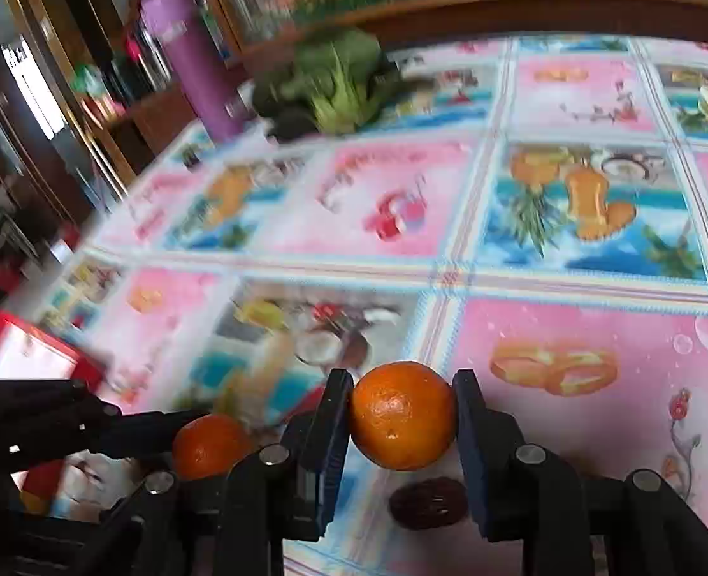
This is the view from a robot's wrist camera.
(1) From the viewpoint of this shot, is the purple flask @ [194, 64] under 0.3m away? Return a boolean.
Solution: False
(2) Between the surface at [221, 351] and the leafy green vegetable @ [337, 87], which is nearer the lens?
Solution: The surface at [221, 351].
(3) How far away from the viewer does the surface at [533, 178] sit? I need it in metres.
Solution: 0.221m.
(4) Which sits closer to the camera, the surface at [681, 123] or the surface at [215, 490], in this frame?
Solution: The surface at [215, 490].
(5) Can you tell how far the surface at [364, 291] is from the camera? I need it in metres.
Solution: 0.209m.
